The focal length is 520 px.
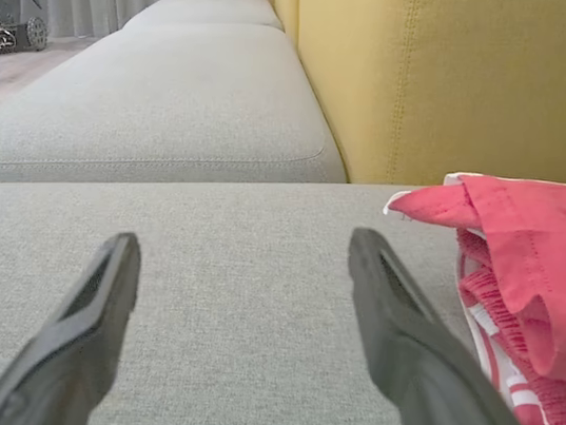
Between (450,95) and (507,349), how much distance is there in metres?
0.364

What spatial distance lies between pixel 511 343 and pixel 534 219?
0.057 meters

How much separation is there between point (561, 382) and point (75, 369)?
21.4cm

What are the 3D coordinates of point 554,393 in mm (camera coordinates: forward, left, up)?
(226, -113, -76)

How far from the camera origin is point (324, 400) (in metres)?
0.246

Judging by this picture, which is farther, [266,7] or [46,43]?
[46,43]

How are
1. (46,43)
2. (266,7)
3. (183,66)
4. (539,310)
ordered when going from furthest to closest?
1. (46,43)
2. (266,7)
3. (183,66)
4. (539,310)

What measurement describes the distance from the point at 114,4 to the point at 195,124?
325.9 cm

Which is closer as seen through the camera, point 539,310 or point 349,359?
point 539,310

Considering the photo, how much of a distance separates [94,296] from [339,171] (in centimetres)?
62.2

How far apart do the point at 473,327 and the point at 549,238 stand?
7.3 cm

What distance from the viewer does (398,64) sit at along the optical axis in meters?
0.572

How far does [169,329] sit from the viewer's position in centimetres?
28.0

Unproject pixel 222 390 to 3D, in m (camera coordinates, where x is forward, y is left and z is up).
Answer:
(0.247, 0.029, -0.085)

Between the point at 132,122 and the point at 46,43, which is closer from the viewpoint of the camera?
the point at 132,122

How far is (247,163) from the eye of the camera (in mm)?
649

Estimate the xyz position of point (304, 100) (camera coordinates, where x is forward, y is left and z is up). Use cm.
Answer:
(85.7, -3.3, 18.3)

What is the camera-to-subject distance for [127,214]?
0.404 metres

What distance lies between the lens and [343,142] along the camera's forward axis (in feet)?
2.510

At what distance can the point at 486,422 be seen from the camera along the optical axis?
69mm

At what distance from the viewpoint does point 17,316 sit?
11.19 inches

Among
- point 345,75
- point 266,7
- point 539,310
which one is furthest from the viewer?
point 266,7

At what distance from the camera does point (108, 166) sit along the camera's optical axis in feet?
2.075
